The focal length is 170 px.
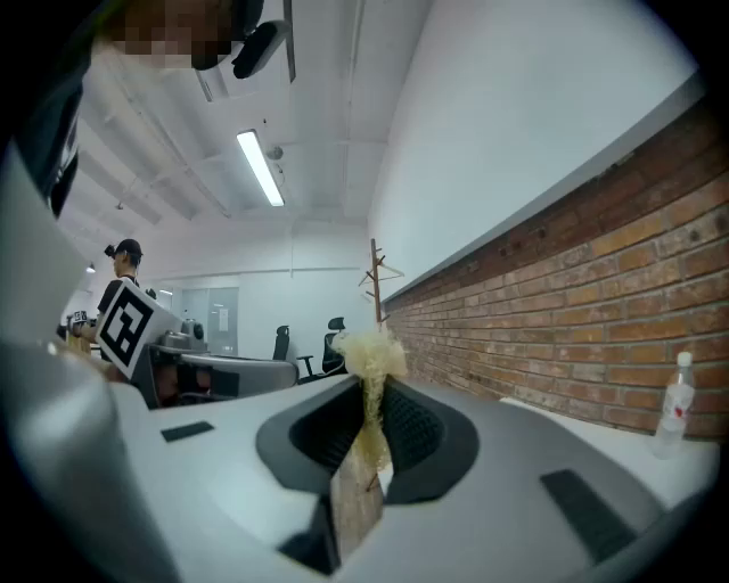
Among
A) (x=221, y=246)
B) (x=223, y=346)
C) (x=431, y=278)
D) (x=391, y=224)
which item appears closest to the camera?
(x=431, y=278)

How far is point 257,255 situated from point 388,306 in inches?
100.67

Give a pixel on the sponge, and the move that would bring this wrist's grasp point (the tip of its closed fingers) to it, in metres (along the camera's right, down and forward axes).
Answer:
(370,362), offset (0.007, -0.010, -0.009)

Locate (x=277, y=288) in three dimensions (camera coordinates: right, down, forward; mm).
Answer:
(-1640, -24, 2781)

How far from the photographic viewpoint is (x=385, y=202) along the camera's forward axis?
6.178 ft

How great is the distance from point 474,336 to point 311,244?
2.969 meters

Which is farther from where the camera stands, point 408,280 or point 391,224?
point 391,224

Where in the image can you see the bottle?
[681,404]

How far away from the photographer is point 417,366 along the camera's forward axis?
1.536 m

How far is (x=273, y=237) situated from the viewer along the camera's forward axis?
2.936 m

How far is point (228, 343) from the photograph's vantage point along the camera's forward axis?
8.123 feet

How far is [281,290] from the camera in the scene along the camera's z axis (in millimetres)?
2785

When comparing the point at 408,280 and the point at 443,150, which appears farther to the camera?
the point at 408,280

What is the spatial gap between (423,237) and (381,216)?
1.265m

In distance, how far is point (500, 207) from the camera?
1.507 ft

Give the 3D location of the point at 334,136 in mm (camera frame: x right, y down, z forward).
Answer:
(-416, -1751, 1535)

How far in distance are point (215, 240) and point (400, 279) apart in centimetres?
375.4

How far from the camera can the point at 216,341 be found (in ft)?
8.014

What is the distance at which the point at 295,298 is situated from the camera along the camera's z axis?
279.4cm
